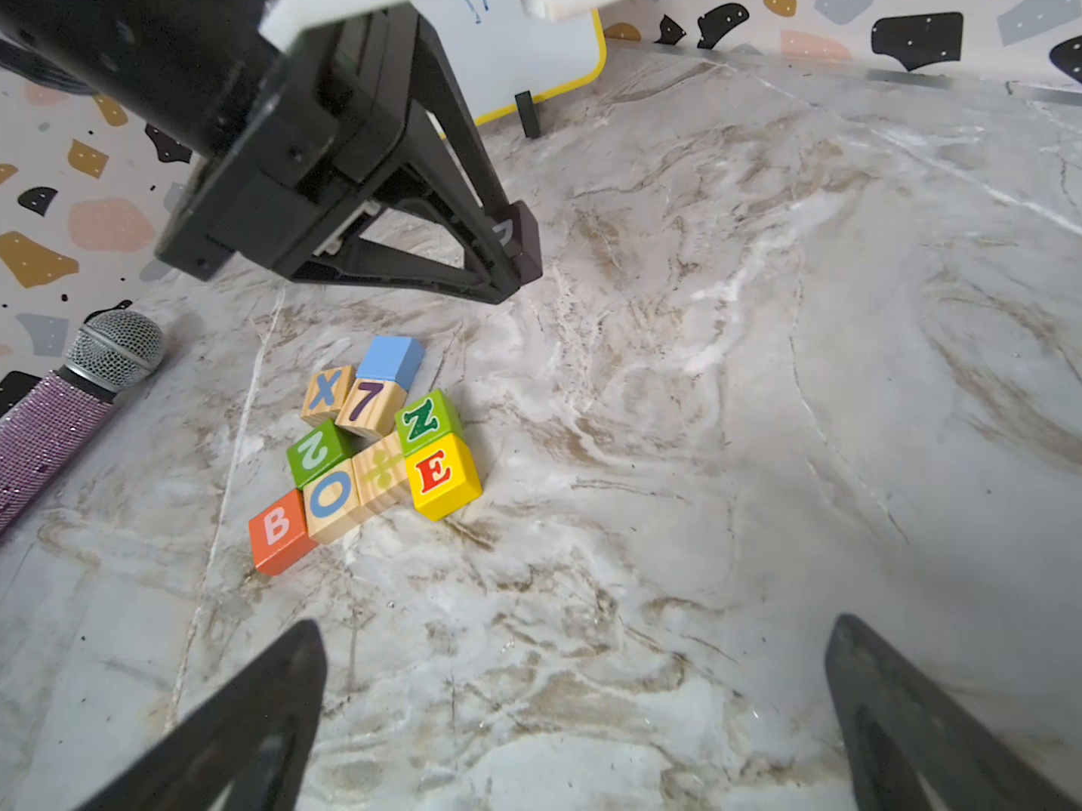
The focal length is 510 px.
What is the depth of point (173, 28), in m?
0.11
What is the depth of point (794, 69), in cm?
37.3
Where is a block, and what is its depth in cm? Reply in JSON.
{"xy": [282, 541], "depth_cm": 25.9}
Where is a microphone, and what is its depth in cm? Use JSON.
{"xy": [46, 428], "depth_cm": 33.8}
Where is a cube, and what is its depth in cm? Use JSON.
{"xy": [323, 450], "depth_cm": 28.2}
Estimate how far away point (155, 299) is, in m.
0.45
